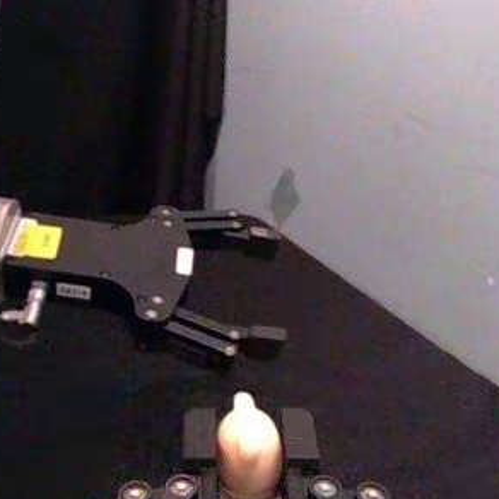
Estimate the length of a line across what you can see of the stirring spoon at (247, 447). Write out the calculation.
Physical size ≈ 1.5 cm
Edge pixels: (216, 447), (282, 447)
Apparent size = 282 − 216 = 66 px
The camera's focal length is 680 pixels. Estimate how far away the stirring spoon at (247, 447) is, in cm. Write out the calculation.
Distance = focal length × physical size ÷ apparent size = 680 × 1.5 ÷ 66 = 15.5 cm
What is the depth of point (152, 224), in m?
0.380
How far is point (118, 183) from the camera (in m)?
1.020
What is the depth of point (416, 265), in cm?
61.7
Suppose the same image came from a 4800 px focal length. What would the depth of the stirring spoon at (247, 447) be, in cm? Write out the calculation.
Distance = focal length × physical size ÷ apparent size = 4800 × 1.5 ÷ 66 = 109.1 cm
